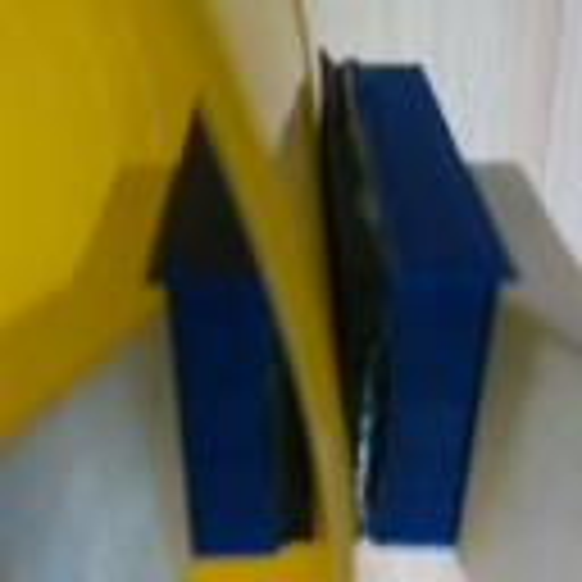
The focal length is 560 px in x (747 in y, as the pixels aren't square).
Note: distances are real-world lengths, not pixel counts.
**Between the spot at (511, 70) and the spot at (534, 129), how far is it?**
Approximately 3.1 cm.

**What's the distance to the spot at (461, 70) from the camera position?**
The spot at (461, 70) sits about 32.6 cm away.

**I want to know how far the spot at (566, 25) is from the camera.**
About 31.3 cm from the camera.

**Please report the distance between the lens and the spot at (511, 70).**
Approximately 32.4 cm.

